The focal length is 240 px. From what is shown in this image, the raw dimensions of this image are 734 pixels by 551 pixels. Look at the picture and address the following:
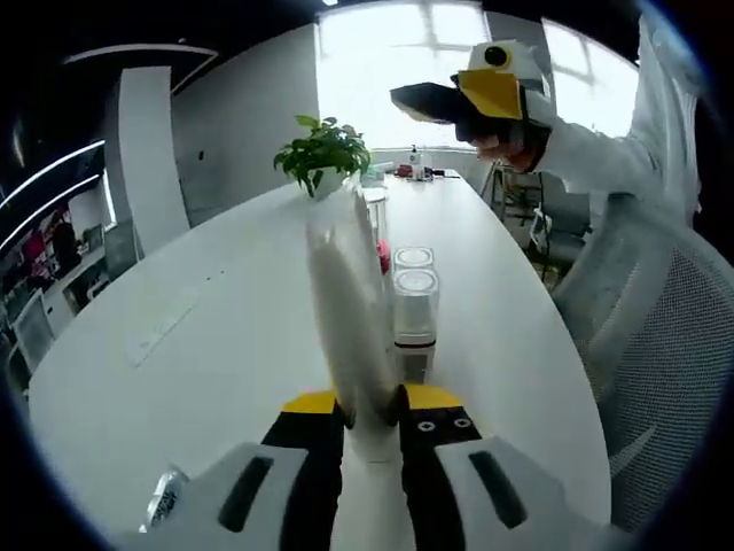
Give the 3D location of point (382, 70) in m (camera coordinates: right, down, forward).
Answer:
(0.097, -1.951, 1.691)

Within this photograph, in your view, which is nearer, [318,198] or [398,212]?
[398,212]

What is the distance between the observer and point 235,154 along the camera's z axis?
7.277 ft

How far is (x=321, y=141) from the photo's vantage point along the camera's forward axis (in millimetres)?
780

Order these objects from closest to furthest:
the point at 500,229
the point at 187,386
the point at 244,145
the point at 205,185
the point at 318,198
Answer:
the point at 187,386, the point at 500,229, the point at 318,198, the point at 244,145, the point at 205,185

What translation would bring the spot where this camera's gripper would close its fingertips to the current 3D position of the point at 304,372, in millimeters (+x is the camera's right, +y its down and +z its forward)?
(-66, 48, 101)

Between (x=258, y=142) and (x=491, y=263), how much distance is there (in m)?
2.69

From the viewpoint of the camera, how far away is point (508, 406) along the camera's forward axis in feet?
0.55

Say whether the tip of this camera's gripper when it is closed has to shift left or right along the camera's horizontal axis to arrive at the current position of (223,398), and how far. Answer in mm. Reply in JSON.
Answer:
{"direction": "left", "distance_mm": 151}

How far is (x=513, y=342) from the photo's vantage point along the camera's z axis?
0.23 meters

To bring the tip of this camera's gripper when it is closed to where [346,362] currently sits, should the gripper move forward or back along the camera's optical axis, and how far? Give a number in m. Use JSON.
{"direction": "back", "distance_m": 0.048}

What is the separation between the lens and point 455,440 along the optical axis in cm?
6.2

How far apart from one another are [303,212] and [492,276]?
1.988 ft

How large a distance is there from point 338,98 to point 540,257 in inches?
92.92

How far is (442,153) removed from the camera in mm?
1975

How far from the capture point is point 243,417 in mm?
175

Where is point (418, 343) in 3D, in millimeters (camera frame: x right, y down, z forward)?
(28, 42, 143)

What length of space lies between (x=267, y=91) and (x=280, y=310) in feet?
8.88

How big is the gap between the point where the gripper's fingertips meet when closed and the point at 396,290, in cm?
4.6

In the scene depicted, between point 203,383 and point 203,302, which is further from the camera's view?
point 203,302

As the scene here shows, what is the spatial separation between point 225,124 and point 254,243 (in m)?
2.67

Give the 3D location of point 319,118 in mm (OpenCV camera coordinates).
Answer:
(-517, -1531, 1971)

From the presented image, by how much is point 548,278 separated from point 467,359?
1.67 meters

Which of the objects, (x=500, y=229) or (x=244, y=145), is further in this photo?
(x=244, y=145)

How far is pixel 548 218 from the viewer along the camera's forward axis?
3.633 feet

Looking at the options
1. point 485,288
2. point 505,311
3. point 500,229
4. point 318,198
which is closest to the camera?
point 505,311

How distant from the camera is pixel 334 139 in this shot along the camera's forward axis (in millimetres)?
803
